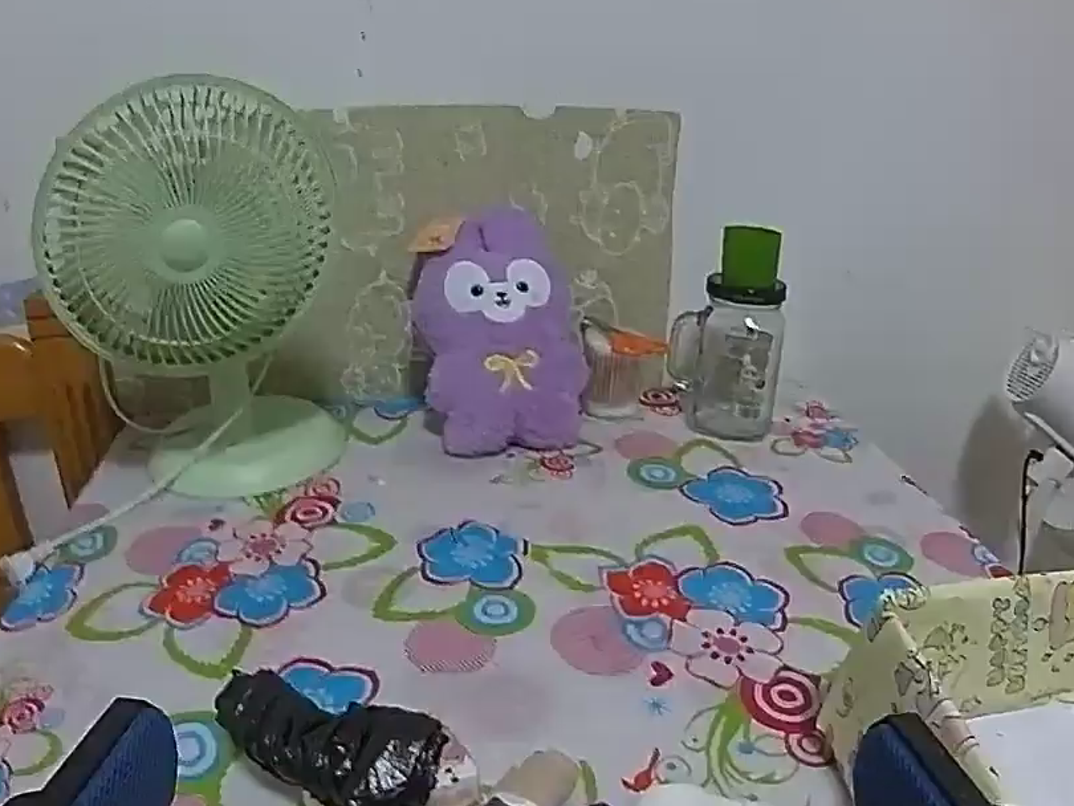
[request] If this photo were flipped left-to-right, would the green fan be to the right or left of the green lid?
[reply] right
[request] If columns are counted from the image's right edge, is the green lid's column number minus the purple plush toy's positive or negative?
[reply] negative
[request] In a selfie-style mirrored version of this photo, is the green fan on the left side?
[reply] no
